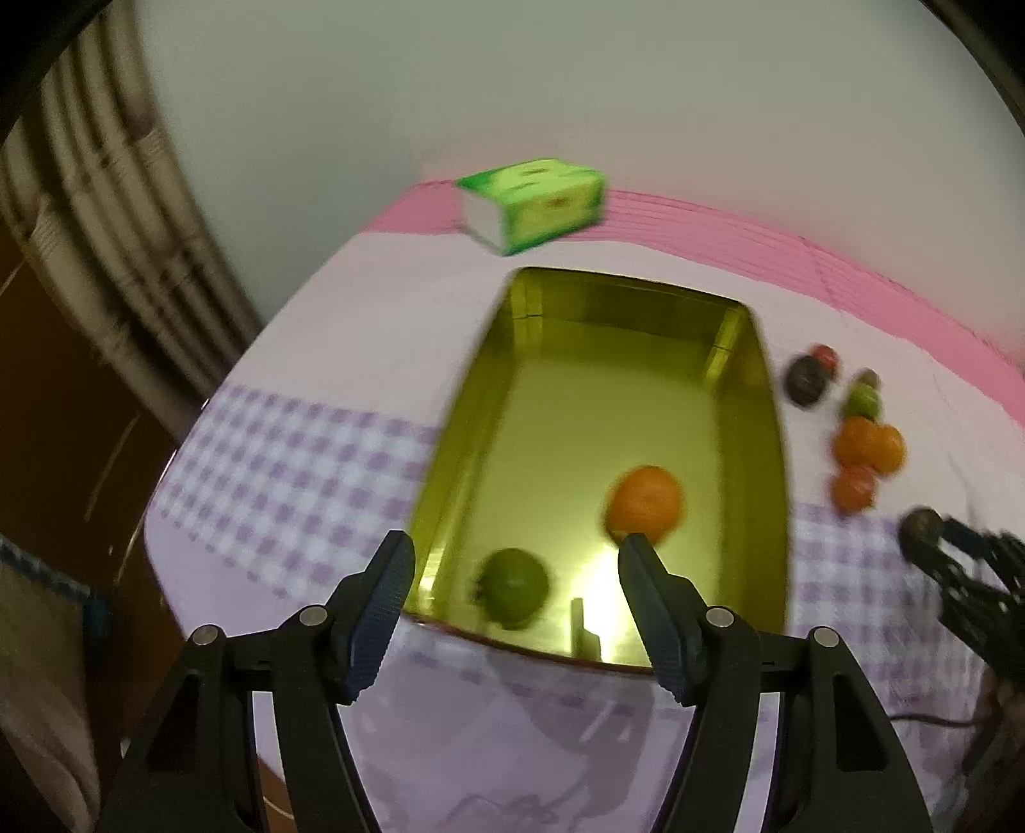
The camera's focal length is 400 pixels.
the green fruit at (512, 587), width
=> 3.4 cm.
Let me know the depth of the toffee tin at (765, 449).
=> 19.1 cm.
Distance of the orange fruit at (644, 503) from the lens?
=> 17.9 cm.
